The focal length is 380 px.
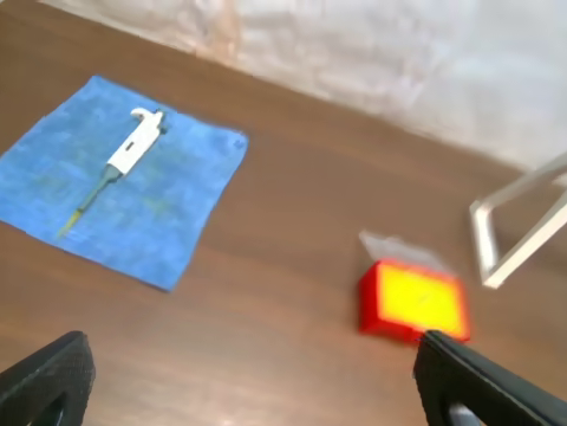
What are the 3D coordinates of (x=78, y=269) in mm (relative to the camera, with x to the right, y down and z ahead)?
(-249, 68, 440)

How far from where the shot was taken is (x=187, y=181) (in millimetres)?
561

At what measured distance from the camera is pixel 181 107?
2.142 feet

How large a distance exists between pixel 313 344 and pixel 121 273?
25.5cm

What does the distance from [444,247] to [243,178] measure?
1.134 feet

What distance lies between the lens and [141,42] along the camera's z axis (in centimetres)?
72.3

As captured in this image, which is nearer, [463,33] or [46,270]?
[46,270]

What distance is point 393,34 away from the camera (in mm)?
692

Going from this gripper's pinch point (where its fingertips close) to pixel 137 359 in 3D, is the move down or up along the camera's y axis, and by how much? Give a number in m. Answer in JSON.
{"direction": "down", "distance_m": 0.125}

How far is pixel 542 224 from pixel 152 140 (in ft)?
1.855

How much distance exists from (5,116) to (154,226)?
29.0cm

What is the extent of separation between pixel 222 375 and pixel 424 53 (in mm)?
633

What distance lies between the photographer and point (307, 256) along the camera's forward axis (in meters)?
0.558

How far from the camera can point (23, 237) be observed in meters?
0.439

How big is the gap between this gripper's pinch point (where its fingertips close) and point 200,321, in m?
0.382

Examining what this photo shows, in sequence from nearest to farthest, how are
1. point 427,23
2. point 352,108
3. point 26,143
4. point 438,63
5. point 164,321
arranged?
point 164,321 < point 26,143 < point 427,23 < point 438,63 < point 352,108

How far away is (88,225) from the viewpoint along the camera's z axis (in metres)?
0.474

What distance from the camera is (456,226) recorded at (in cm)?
69.1

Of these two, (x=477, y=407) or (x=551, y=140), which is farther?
(x=551, y=140)

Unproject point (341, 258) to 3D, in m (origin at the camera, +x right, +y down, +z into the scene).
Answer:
(0.084, 0.067, 0.575)

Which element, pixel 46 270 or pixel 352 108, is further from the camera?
pixel 352 108

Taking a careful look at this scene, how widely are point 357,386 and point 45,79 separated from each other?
655mm

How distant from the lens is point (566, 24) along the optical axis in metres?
0.659

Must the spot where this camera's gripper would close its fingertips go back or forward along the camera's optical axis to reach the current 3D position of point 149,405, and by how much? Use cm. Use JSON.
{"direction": "forward", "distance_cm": 29.1}

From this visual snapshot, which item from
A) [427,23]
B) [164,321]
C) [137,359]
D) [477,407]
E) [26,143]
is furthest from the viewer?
[427,23]

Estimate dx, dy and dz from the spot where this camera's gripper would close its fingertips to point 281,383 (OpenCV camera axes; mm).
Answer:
(7, 161, 347)

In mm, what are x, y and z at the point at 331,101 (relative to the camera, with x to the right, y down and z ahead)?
(95, -227, 793)
